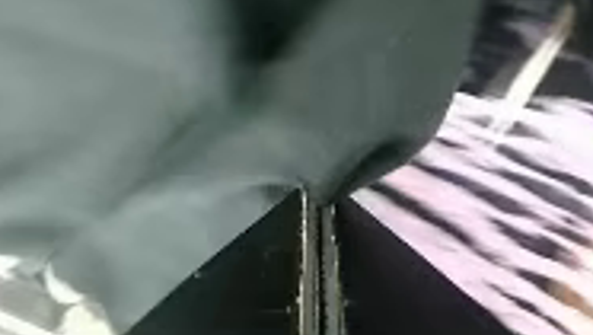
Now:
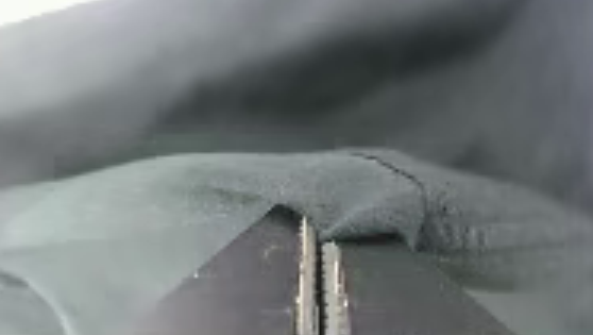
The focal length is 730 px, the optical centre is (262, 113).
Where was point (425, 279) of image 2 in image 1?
on the gripper
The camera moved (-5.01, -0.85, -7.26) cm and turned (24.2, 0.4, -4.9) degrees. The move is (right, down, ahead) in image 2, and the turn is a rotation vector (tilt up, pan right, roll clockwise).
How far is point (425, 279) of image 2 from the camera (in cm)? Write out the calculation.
Match in image 1: it moves with the camera, so can't triangulate
Depth ≈ 12.2 cm
